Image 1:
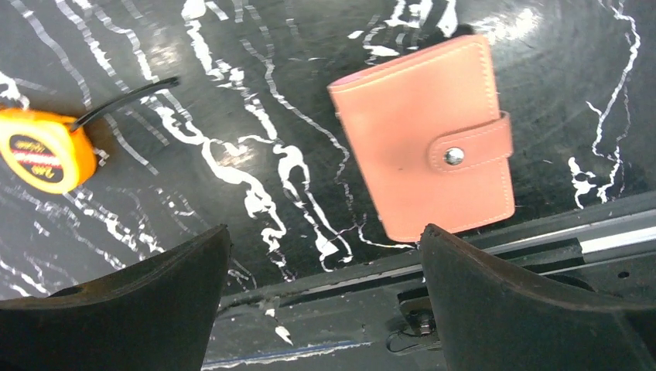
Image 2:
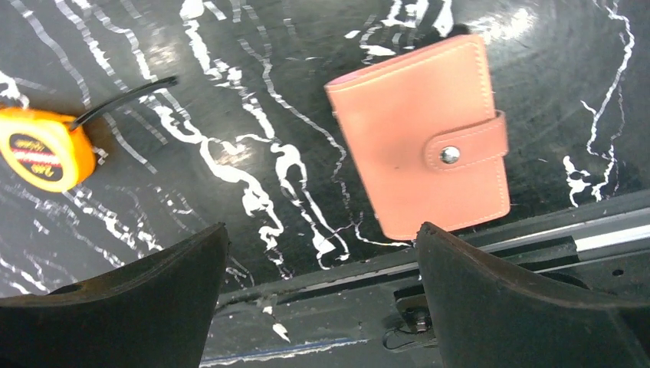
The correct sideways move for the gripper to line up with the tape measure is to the left.
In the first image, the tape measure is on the left.
